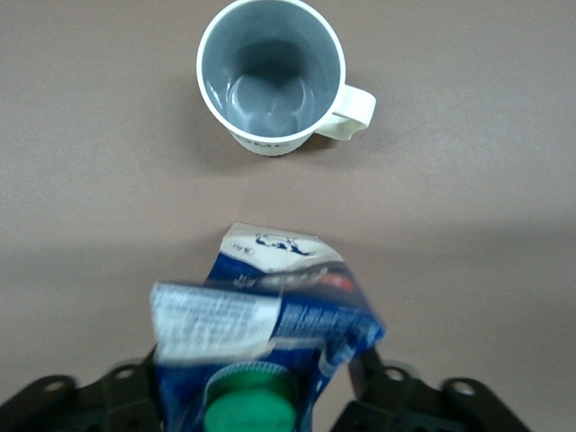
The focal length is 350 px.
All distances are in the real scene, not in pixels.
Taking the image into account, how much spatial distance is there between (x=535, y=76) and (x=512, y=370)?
0.839ft

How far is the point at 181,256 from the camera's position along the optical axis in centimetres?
29.0

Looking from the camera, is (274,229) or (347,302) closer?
(347,302)

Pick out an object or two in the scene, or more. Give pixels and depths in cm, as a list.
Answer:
- milk [265, 328]: 10.8 cm
- cup [273, 76]: 27.4 cm

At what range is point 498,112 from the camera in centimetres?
29.1

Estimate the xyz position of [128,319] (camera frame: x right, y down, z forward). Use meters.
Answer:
(-0.137, 0.084, 0.293)

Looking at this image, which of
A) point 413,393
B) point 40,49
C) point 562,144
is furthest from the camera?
point 562,144

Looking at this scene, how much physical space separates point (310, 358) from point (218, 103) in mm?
178

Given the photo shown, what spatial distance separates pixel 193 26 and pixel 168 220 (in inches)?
6.17

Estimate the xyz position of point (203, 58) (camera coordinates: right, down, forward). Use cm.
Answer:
(-4.8, -8.9, 19.2)

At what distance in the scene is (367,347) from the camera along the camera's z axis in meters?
0.12

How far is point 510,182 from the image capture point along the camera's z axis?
0.30m

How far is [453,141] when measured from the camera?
0.956 feet

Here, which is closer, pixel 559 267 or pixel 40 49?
pixel 40 49

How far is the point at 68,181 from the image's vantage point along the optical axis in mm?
281

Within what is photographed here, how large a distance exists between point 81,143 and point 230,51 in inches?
5.83

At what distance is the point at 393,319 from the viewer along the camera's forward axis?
301mm

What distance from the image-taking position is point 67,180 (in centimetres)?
28.1
